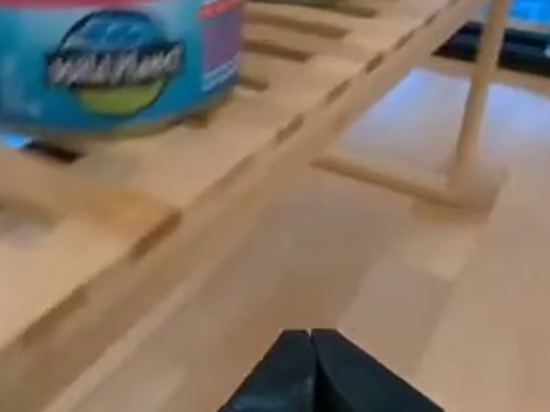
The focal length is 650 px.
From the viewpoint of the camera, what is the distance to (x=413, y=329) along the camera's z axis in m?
0.342

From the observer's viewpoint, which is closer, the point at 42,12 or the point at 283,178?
the point at 42,12

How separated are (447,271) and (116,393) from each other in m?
0.205

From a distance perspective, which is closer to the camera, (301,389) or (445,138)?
(301,389)

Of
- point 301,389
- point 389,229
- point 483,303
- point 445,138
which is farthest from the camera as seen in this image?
point 445,138

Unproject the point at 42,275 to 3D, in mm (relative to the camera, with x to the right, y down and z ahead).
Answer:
(-40, 12, 107)

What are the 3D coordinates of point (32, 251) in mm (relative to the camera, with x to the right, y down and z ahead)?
(-43, 8, 112)

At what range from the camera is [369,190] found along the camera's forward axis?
46.2 centimetres

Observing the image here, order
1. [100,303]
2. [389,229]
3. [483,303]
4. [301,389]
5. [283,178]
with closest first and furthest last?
[301,389] < [100,303] < [283,178] < [483,303] < [389,229]

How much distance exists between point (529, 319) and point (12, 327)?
0.317 metres

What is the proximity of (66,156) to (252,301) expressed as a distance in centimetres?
22.3

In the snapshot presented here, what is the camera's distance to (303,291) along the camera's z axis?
1.194ft

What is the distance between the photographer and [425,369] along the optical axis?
1.046ft

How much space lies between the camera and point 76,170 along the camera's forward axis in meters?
0.136

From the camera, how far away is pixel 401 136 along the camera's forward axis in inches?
21.11

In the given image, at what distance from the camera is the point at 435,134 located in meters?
0.543

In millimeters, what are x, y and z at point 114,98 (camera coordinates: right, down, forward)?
(-35, -23, 141)

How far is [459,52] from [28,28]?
2.041 feet

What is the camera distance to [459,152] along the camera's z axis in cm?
44.1

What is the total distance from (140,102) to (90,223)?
3.6cm

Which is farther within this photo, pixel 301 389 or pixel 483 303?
pixel 483 303

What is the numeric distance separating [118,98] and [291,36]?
0.089 metres

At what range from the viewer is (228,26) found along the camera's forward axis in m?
0.154
